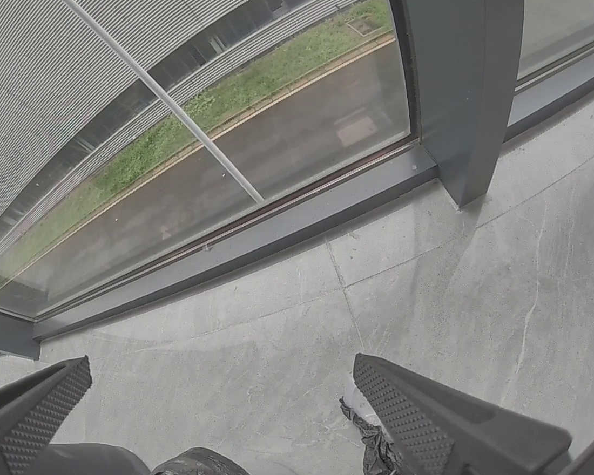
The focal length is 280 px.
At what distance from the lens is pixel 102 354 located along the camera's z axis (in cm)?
67.5

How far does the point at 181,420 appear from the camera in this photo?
1.719ft

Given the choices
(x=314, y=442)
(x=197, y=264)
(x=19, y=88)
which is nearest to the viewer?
(x=19, y=88)

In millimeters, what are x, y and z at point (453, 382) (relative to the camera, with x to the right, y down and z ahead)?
(269, 233, 427)

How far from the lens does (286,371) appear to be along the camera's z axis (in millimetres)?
510

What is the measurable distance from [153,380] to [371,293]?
544 millimetres

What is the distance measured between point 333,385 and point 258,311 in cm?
20.8

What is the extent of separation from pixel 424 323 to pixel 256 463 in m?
0.39

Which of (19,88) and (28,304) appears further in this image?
(28,304)

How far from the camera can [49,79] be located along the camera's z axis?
24.0 centimetres

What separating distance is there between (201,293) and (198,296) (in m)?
0.01

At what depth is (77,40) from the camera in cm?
22.2

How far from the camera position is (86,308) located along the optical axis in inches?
27.84

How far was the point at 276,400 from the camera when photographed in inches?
19.39

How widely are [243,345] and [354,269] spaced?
269 millimetres

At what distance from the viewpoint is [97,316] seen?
69.7cm

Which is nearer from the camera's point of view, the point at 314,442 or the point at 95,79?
the point at 95,79

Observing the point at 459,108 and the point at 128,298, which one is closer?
the point at 459,108

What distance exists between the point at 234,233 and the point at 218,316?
0.625 feet

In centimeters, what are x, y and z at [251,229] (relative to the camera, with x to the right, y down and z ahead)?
(-9.7, -1.8, 60.9)

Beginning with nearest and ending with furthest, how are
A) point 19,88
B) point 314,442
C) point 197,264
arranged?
1. point 19,88
2. point 314,442
3. point 197,264

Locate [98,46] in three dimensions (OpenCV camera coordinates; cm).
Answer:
(-23.2, -24.2, 24.0)

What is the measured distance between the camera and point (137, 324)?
67.4 cm
